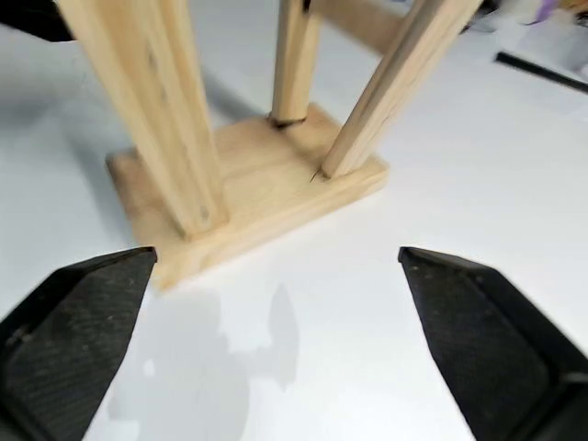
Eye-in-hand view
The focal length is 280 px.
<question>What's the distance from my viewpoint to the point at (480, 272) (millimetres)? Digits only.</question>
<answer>67</answer>
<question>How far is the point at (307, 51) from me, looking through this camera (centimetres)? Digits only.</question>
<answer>23.3</answer>
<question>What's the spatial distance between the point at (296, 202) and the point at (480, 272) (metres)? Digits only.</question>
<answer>0.171</answer>
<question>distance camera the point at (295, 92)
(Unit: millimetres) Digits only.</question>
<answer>256</answer>
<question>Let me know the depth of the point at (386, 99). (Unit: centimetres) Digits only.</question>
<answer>18.2</answer>
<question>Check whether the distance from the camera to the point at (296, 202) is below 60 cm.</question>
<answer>yes</answer>
